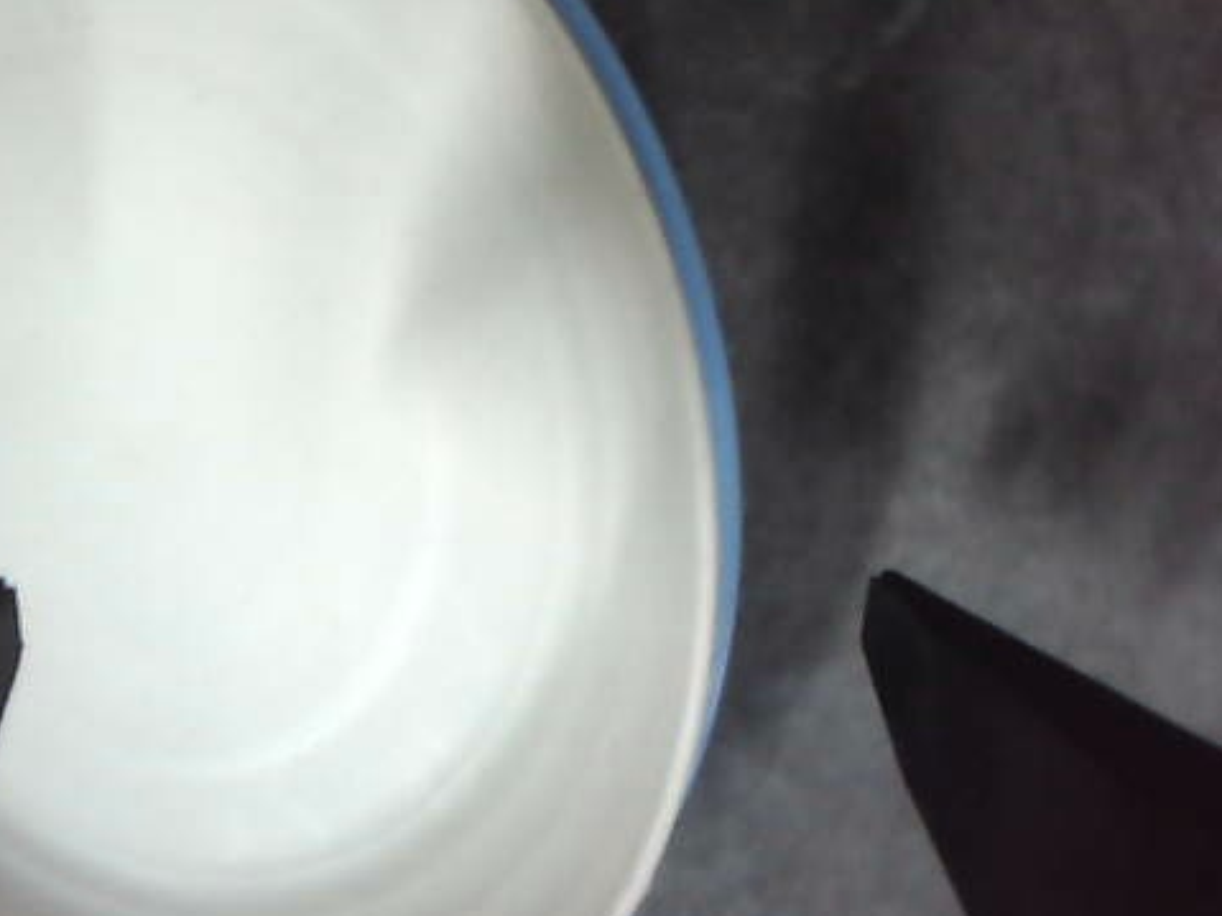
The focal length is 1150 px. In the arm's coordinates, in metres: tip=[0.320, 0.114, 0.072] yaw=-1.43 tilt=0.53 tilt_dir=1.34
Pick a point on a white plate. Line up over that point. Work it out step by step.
White plate: pixel (146, 213)
Going straight down, the gripper lands at: (568, 520)
Error right in the image ≈ -0.072 m
Error up in the image ≈ 0.036 m
Image right, in the arm's axes = (cos(yaw), sin(yaw)) = (cos(-1.43), sin(-1.43)) = (0.140, -0.990)
Image up, in the arm's axes = (-sin(yaw), cos(yaw)) = (0.990, 0.140)
Move = error right * image right + error up * image up = -0.072 * (0.140, -0.990) + 0.036 * (0.990, 0.140) = (0.026, 0.076) m
Target = tip + move = (0.320, 0.114) + (0.026, 0.076) = (0.346, 0.190) m
Length of the move = sqrt(0.026^2 + 0.076^2) = 0.080 m
Lined up before the move (within 0.02 m)? 0.080 >= 0.02, so no
